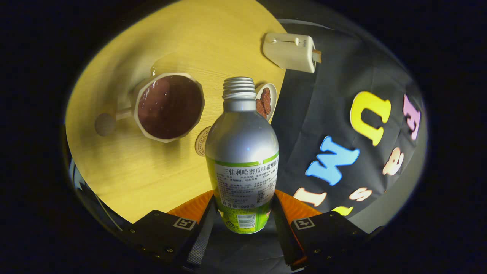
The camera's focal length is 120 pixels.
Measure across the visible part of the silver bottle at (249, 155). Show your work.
Physical size ≈ 5.7 cm
Endpoints: (205, 155), (278, 155)
Size in pixels = 278 - 205 = 73 px
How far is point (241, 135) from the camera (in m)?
0.082
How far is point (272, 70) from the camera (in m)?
0.443
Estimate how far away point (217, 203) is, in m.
0.114
